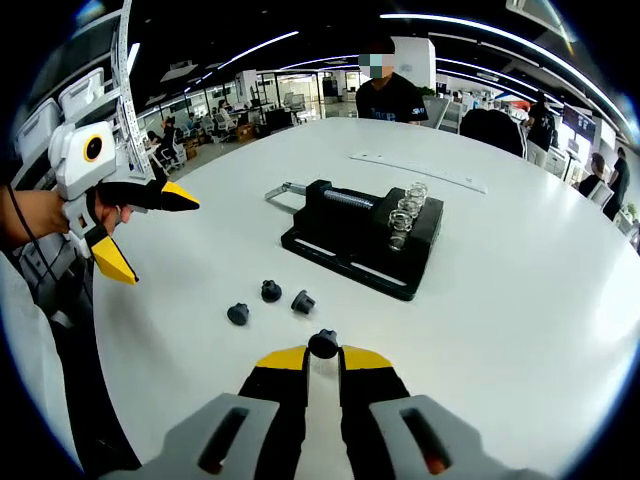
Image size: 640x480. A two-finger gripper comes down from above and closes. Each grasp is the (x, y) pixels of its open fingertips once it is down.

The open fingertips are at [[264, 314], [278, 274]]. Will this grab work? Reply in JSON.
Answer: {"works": true}

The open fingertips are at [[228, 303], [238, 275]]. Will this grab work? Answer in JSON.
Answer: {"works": false, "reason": "misses"}

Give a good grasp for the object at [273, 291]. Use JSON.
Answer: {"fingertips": [[266, 309], [275, 278]]}

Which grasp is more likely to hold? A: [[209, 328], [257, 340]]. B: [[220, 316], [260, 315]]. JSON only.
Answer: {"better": "B", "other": "misses"}

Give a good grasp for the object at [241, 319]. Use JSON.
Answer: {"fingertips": [[221, 328], [258, 300]]}

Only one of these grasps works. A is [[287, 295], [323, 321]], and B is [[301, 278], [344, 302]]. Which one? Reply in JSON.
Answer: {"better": "A", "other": "misses"}

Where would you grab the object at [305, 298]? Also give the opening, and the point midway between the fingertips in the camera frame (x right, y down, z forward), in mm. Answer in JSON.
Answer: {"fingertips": [[290, 296], [320, 319]], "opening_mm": 35, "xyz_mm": [-15, 49, 170]}

